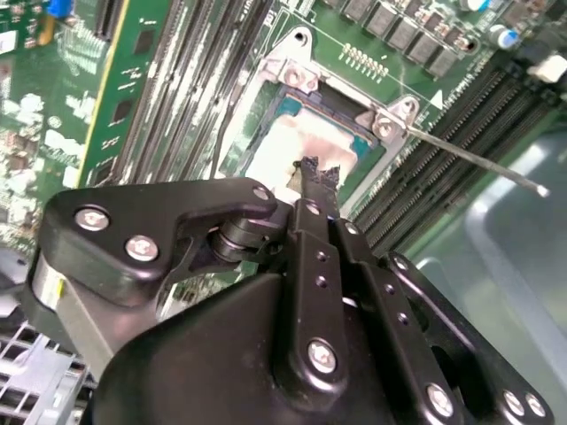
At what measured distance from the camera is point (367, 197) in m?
0.18

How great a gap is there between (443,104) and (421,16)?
3.9cm

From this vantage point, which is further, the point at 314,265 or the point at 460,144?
the point at 460,144

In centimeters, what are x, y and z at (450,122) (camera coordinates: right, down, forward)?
(7.7, -4.0, 15.9)

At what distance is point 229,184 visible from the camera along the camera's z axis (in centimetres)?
10.9

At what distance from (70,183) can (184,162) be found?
66 millimetres

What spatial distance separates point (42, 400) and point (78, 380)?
2.1 cm

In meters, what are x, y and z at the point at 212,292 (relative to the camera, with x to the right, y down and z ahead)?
(-0.045, 0.053, 0.228)

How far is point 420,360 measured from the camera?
7.3 centimetres

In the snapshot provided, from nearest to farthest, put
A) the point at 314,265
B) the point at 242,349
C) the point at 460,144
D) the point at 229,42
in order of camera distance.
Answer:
the point at 242,349 → the point at 314,265 → the point at 229,42 → the point at 460,144

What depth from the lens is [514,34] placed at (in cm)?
13.1

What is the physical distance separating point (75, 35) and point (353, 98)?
117 mm

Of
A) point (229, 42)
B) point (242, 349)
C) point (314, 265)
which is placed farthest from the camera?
point (229, 42)

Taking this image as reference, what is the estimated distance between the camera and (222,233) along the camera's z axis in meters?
0.11

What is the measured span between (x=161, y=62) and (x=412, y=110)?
0.11 metres

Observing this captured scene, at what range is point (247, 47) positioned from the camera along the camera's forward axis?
0.14 meters

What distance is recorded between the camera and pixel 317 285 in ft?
0.26

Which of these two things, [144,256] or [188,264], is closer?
[144,256]

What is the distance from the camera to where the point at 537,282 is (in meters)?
0.14

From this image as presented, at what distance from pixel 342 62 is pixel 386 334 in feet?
0.37

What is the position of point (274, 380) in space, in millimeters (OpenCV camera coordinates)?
(-1, 30, 62)

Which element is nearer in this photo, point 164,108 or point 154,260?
point 154,260

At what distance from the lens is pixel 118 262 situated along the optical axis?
0.212ft
